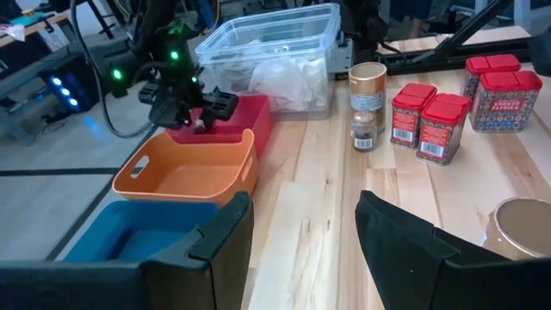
Operator: From the camera's view, if the gripper moved a little rightward, would the space between it and the red pack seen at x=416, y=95 get smaller or larger?
Robot: Smaller.
Operator: Would the red pack be in the half of this photo touching the neighbouring image if the neighbour went on the left?
Robot: No.
